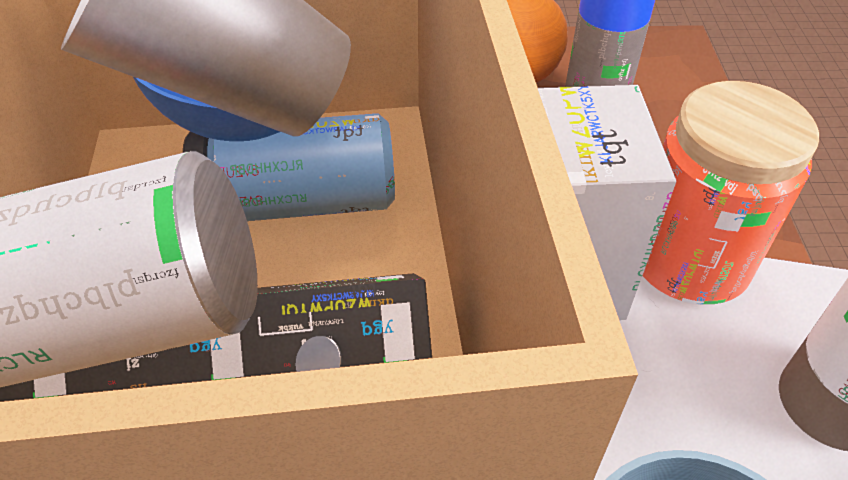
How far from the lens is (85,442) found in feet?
0.539

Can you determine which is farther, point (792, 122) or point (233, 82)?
point (792, 122)

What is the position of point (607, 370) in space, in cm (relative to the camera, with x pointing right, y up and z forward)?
(4.2, -3.0, 17.2)

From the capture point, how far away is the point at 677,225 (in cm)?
41.4

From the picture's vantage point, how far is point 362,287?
0.339 m

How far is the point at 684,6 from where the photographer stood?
7.232 feet

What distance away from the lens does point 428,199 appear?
509mm

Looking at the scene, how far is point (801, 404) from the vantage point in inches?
15.48

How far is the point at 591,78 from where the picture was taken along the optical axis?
540 mm

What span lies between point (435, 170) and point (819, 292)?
25.2 cm

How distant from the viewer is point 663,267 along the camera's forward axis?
440 mm

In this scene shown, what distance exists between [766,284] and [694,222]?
0.324 ft

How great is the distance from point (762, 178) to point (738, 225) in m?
0.032

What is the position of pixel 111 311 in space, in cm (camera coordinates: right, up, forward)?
(-9.9, -2.3, 23.6)

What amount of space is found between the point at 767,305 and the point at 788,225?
76mm

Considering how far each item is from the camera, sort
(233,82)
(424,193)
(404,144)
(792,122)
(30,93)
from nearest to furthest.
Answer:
(233,82)
(792,122)
(30,93)
(424,193)
(404,144)

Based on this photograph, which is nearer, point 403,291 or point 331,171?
point 403,291

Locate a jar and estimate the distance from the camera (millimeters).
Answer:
[728,188], 380 millimeters
